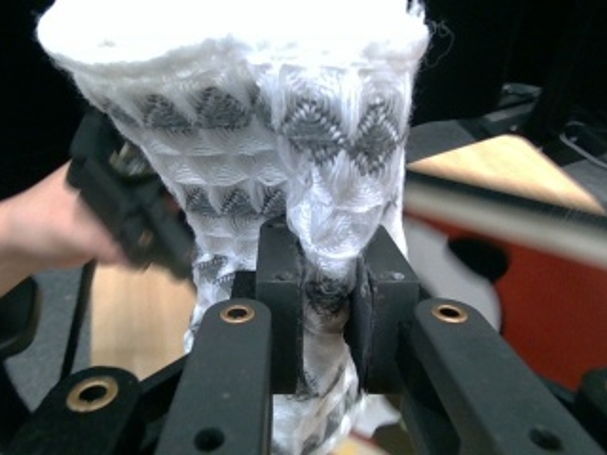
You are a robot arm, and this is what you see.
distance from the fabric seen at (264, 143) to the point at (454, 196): 8.6 cm.
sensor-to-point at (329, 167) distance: 7.3 cm.
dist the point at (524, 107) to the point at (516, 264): 172.7 cm.
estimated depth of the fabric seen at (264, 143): 7.8 cm.
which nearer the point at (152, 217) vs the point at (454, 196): The point at (454, 196).
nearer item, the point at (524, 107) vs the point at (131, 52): The point at (131, 52).
